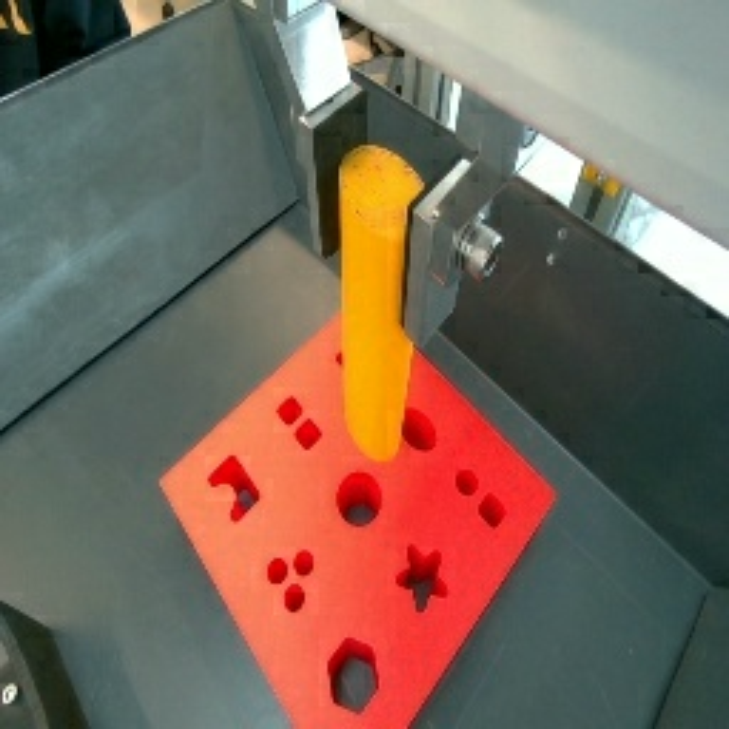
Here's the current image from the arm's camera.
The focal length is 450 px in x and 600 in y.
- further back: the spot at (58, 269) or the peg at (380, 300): the spot at (58, 269)
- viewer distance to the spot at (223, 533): 34.2 cm
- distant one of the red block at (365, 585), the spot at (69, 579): the spot at (69, 579)
